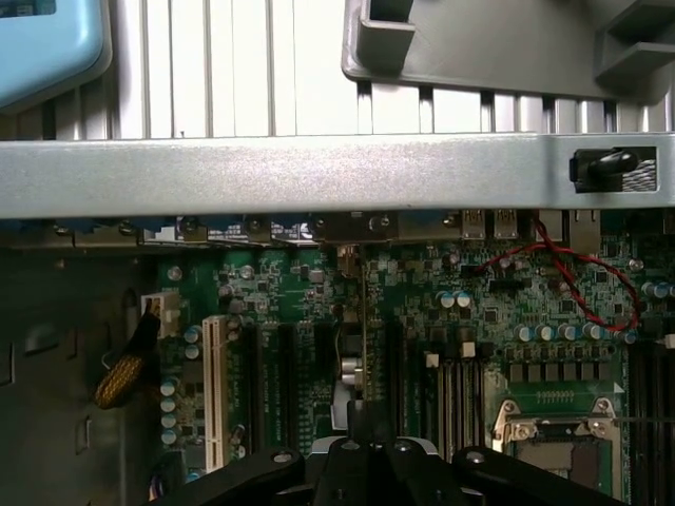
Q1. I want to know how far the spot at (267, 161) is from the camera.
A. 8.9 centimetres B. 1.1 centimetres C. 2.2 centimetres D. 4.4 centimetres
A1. A. 8.9 centimetres

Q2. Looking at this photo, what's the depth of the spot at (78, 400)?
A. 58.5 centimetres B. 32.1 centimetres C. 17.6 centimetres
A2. C. 17.6 centimetres

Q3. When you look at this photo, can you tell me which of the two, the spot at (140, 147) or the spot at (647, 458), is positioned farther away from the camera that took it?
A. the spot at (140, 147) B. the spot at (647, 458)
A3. B. the spot at (647, 458)

